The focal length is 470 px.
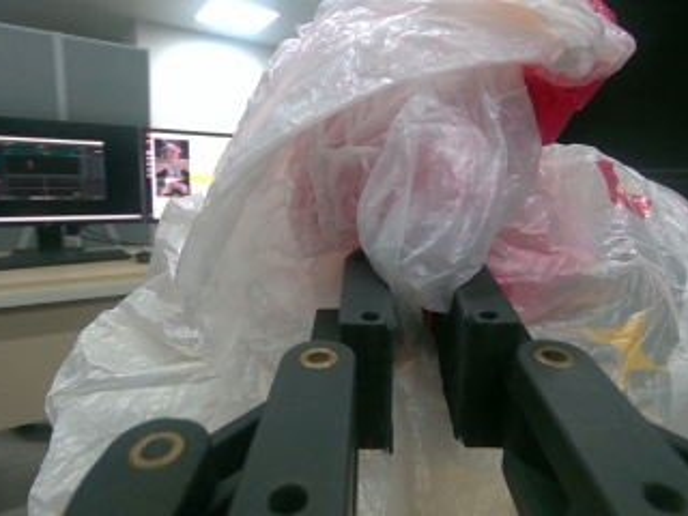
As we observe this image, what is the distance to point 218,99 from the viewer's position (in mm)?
2783

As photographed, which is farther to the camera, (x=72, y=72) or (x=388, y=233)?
(x=72, y=72)

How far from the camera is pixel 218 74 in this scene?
2.757 meters

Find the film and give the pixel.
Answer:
(422, 194)

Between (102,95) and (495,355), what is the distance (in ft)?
7.242

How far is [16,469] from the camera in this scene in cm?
161.0

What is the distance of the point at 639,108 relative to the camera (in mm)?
1108

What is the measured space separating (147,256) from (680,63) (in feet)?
5.164

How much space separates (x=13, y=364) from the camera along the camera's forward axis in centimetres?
129.5

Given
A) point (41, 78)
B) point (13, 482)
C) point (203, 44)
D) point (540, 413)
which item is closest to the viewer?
point (540, 413)

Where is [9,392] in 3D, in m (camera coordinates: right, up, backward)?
(-0.913, -0.368, -1.302)

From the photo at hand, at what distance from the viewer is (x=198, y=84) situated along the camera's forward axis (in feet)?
8.911

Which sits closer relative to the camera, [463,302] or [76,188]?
[463,302]

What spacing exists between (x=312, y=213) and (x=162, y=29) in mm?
2910

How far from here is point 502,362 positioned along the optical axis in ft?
0.253

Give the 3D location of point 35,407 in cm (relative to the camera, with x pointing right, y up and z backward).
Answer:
(-87.0, -42.3, -134.2)

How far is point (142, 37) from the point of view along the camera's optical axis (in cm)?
251.2

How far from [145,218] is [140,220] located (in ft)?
0.055
